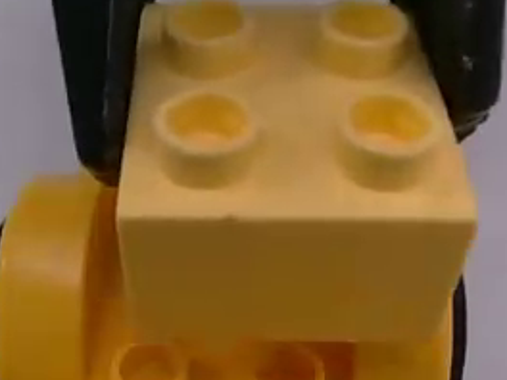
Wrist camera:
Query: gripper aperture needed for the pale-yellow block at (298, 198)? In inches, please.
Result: Approximately 1.3 inches
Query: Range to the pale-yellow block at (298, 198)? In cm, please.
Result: Approximately 7.0 centimetres
